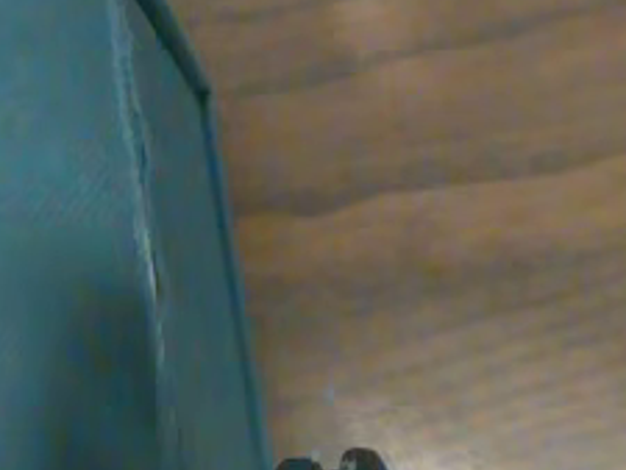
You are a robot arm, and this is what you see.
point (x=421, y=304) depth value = 0.175 m
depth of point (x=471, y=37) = 0.183 m
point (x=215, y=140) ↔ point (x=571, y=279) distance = 0.075 m
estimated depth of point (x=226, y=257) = 0.174 m
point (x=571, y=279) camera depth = 0.174 m
